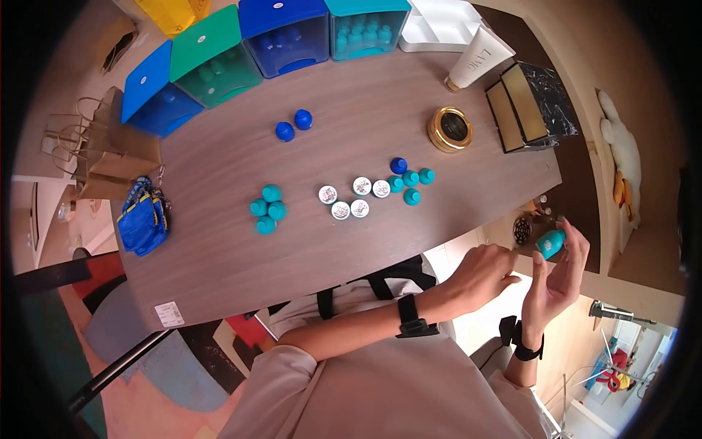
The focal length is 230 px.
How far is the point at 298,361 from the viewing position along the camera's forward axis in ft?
0.842

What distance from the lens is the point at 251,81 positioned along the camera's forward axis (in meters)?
0.304

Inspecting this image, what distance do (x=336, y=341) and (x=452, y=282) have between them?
0.181 m

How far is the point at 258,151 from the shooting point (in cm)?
31.8

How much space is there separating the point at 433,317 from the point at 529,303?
0.132m

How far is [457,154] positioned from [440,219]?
11.4 cm

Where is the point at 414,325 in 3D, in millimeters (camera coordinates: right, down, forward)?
(80, 135, 256)

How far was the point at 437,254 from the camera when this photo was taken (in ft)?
3.578

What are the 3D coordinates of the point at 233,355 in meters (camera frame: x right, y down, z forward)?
(-0.439, 0.506, 0.634)

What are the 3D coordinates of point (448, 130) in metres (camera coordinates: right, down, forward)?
(0.147, -0.135, 0.302)

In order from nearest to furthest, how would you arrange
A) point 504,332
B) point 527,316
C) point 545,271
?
point 545,271 → point 527,316 → point 504,332

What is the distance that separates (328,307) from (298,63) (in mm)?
427

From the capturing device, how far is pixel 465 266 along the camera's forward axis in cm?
28.6

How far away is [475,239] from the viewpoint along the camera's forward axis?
1053mm

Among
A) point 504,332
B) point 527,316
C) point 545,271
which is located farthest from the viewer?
point 504,332

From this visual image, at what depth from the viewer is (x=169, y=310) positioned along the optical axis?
0.310 metres

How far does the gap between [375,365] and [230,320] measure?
0.836 meters

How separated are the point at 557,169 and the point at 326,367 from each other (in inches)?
24.91

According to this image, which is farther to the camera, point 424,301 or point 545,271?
point 424,301

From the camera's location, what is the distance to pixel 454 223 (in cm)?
35.1

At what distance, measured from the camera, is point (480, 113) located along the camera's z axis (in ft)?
1.101

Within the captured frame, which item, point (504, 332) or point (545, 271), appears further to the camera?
point (504, 332)
